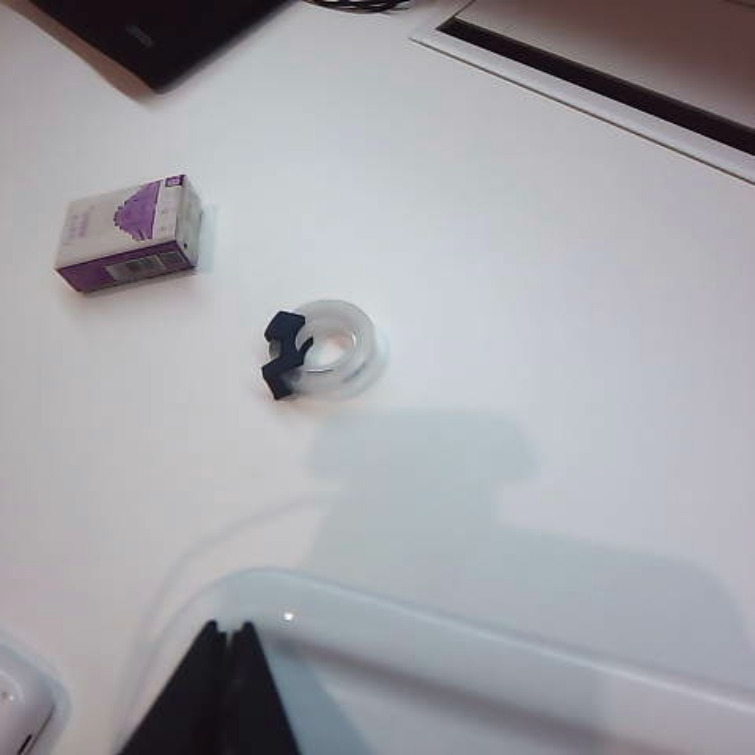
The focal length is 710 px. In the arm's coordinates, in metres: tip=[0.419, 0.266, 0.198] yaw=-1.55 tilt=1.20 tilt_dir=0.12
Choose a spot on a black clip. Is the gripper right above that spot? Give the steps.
Black clip: at (283, 329)
Going straight down, the gripper lands: below the picture
Gap right in the picture ≈ -0.041 m
Gap up in the picture ≈ 0.187 m
Picture right, in the arm's axes = (cos(yaw), sin(yaw)) = (cos(-1.55), sin(-1.55)) = (0.021, -1.000)
Picture up, in the arm's axes = (-sin(yaw), cos(yaw)) = (1.000, 0.021)
Move = gap right × picture right + gap up × picture up = -0.041 × (0.021, -1.000) + 0.187 × (1.000, 0.021) = (0.186, 0.045) m
Target = tip + move = (0.419, 0.266) + (0.186, 0.045) = (0.605, 0.311) m
Distance to move = √(0.186² + 0.045²) = 0.191 m
Lined up (within 0.02 m)? 0.191 ≥ 0.02, so no
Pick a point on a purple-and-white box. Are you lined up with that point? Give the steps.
Purple-and-white box: at (129, 235)
Going straight down, the gripper lands: below the picture
Gap right in the picture ≈ -0.129 m
Gap up in the picture ≈ 0.265 m
Picture right, in the arm's axes = (cos(yaw), sin(yaw)) = (cos(-1.55), sin(-1.55)) = (0.021, -1.000)
Picture up, in the arm's axes = (-sin(yaw), cos(yaw)) = (1.000, 0.021)
Move = gap right × picture right + gap up × picture up = -0.129 × (0.021, -1.000) + 0.265 × (1.000, 0.021) = (0.262, 0.135) m
Target = tip + move = (0.419, 0.266) + (0.262, 0.135) = (0.681, 0.401) m
Distance to move = √(0.262² + 0.135²) = 0.295 m
Lined up (within 0.02 m)? 0.295 ≥ 0.02, so no
